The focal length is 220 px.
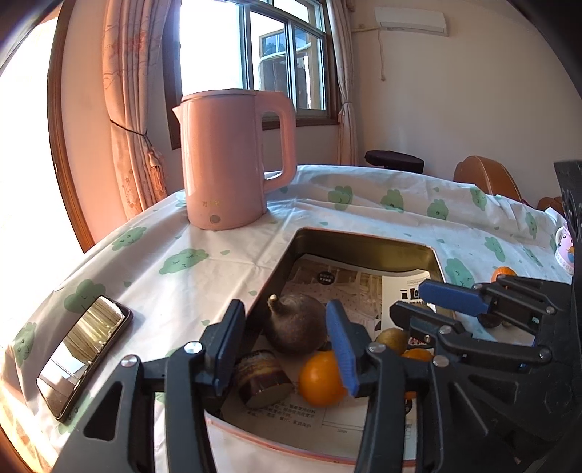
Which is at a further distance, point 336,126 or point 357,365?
point 336,126

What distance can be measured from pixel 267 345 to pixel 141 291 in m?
0.17

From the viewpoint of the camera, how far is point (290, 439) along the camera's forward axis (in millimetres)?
102

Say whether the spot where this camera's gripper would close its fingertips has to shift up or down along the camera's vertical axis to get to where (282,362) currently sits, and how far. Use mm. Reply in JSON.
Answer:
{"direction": "down", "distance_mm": 51}

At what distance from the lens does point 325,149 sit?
1.96 m

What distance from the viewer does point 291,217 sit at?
358 millimetres

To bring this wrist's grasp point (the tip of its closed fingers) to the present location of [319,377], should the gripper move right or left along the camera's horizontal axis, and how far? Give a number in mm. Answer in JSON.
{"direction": "right", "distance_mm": 21}

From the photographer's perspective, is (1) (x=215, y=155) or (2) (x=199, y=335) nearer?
(2) (x=199, y=335)

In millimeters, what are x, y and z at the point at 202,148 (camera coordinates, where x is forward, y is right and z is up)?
(278, -117, 142)

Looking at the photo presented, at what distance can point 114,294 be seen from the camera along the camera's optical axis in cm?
21.6

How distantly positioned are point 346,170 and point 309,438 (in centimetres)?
41.5

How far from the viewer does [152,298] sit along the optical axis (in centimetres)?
21.3

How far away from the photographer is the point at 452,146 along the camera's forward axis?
65.57 inches

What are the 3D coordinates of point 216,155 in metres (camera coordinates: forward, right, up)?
(0.286, -0.096, 0.133)

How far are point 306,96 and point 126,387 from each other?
7.264 feet

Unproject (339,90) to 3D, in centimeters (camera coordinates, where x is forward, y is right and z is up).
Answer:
(180.8, 56.1, 162.0)

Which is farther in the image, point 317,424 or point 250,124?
point 250,124

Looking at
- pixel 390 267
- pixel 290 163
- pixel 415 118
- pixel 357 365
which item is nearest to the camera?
pixel 357 365

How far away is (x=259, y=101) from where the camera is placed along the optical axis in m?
0.27

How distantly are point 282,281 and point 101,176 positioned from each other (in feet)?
2.90

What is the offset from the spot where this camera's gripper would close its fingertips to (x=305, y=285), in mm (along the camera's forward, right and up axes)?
(93, 21, -2)

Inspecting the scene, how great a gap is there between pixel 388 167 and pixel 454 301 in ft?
6.67

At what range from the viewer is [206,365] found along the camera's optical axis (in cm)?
7.1

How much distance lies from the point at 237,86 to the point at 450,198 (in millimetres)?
1361

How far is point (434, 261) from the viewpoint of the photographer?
0.601ft

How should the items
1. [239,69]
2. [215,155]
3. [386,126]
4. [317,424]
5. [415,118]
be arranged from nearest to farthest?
[317,424] < [215,155] < [239,69] < [415,118] < [386,126]

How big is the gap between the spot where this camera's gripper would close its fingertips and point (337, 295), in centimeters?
9.5
